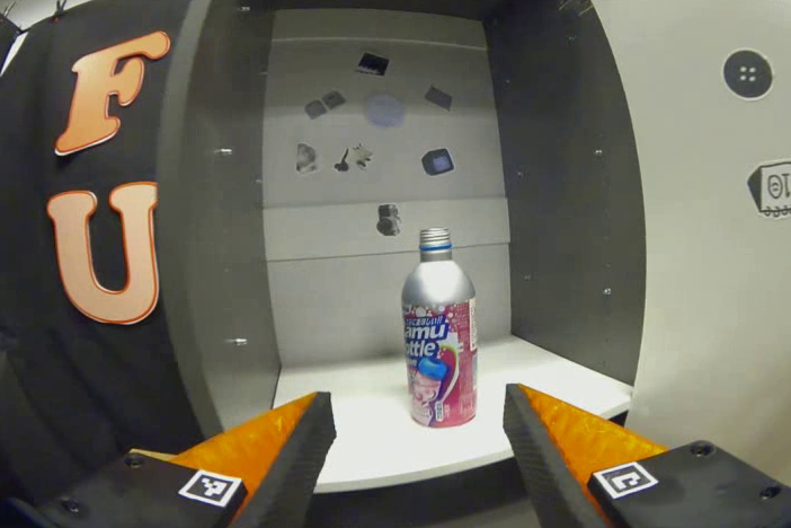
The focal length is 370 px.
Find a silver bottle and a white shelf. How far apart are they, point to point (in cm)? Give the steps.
Silver bottle: pixel (437, 335), depth ~ 27.6 cm
White shelf: pixel (366, 441), depth ~ 26.6 cm
Gap across the image ~ 12.8 cm
Depth gap = 27.6 - 26.6 = 1.0 cm
Distance = sqrt(gap across the image**2 + depth gap**2) = sqrt(12.8**2 + 1.0**2) = 12.8 cm
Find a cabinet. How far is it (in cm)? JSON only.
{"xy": [232, 158], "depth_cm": 28.9}
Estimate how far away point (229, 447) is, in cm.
8.8
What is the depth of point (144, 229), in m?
0.543
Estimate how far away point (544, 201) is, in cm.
45.9
